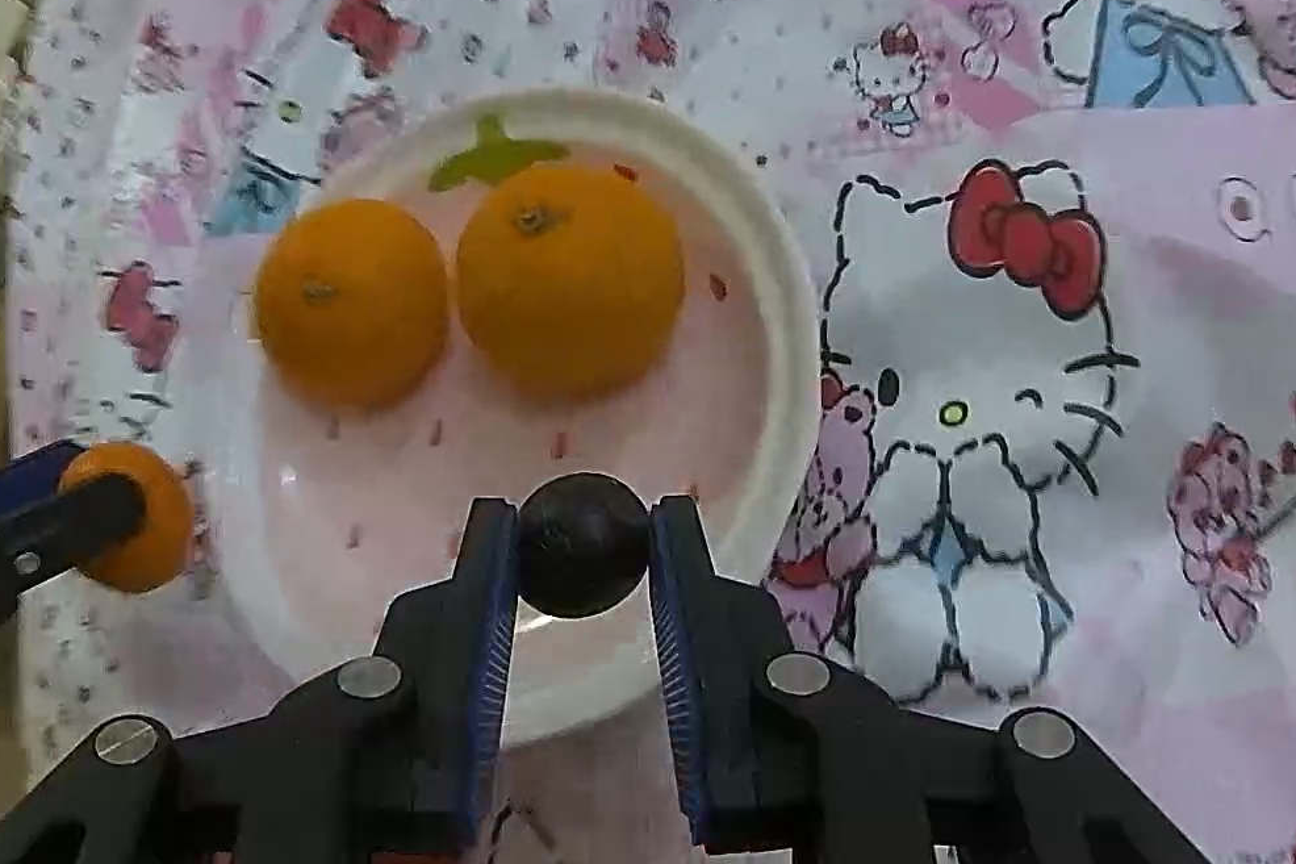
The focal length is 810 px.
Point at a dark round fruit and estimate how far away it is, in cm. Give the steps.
Position in the image: (584, 543)
Edge pixels: (583, 472), (583, 617)
Apparent size = 617 - 472 = 145 px
True size ≈ 2.4 cm
Depth = focal length × true size / apparent size = 810 × 2.4 / 145 = 13.4 cm
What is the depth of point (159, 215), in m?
0.32
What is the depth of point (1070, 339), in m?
0.17
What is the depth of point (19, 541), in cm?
15.1
